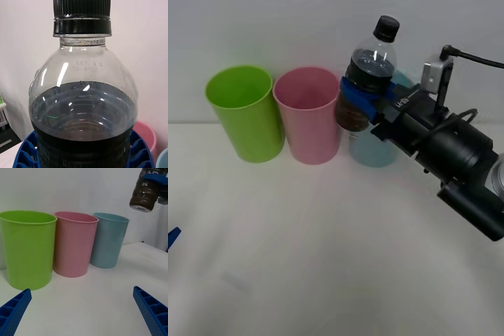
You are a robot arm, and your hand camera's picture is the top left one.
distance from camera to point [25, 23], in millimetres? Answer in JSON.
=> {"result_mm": 750}
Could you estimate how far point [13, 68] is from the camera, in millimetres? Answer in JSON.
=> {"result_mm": 1153}
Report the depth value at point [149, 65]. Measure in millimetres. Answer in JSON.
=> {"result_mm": 330}
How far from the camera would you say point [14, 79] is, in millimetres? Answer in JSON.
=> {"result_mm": 1216}
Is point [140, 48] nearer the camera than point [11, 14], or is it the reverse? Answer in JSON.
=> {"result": "point [140, 48]"}
